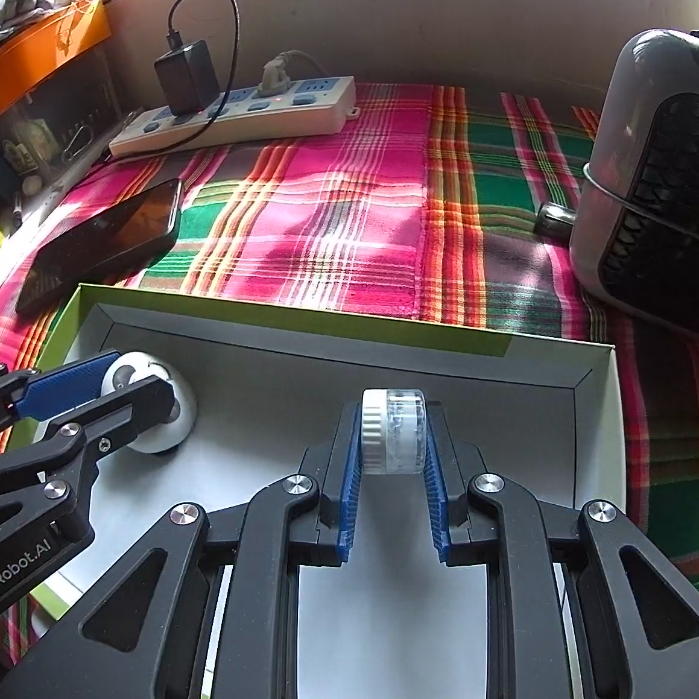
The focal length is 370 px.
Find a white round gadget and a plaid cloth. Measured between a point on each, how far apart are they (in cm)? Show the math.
White round gadget: pixel (395, 414), depth ≈ 10.1 cm
Plaid cloth: pixel (408, 213), depth ≈ 20.3 cm
Difference across the image ≈ 8.7 cm
Depth difference = 20.3 − 10.1 = 10.2 cm
Distance = √(difference across the image² + depth difference²) = √(8.7² + 10.2²) = 13.4 cm
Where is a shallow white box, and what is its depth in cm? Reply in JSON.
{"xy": [395, 623], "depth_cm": 9.4}
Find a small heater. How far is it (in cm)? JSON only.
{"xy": [653, 210], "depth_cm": 10.8}
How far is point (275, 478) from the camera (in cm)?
12.4
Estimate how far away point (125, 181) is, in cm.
26.3
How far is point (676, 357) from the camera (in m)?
0.143
